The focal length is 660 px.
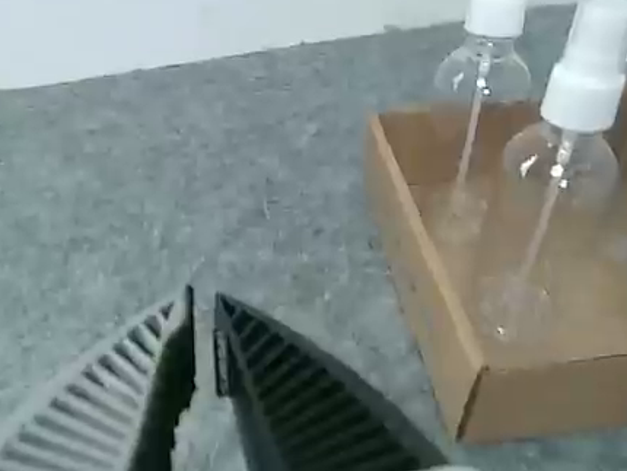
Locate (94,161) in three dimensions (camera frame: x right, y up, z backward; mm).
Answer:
(-140, 47, -411)

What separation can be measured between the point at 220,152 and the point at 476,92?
17.4 centimetres

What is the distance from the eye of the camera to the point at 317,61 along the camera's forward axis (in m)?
0.51

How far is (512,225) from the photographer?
28.7 centimetres

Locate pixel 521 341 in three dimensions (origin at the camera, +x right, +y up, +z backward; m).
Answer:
(0.096, -0.049, -0.316)

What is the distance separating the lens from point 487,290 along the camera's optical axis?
0.32 m

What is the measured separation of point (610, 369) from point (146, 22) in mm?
420

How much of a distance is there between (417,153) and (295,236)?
0.293 ft

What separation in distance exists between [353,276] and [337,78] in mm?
201

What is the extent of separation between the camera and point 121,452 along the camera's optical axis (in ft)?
0.28

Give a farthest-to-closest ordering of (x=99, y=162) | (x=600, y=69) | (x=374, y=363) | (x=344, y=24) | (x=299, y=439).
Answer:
1. (x=344, y=24)
2. (x=99, y=162)
3. (x=374, y=363)
4. (x=600, y=69)
5. (x=299, y=439)

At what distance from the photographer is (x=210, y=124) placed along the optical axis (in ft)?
1.45

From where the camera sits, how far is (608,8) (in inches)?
8.95

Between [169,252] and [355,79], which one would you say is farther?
[355,79]

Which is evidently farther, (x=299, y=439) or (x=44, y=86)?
(x=44, y=86)

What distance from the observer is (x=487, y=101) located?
1.039 feet

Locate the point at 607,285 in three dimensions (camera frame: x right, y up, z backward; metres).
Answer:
(0.148, -0.025, -0.349)

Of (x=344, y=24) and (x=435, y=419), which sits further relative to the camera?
(x=344, y=24)

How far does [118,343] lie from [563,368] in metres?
0.19

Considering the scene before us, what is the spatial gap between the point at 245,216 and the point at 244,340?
26.2 cm

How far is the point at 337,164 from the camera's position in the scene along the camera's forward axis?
0.42 meters

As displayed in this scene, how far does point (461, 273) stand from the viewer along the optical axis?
1.176 ft

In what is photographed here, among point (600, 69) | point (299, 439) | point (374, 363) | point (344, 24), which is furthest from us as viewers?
point (344, 24)
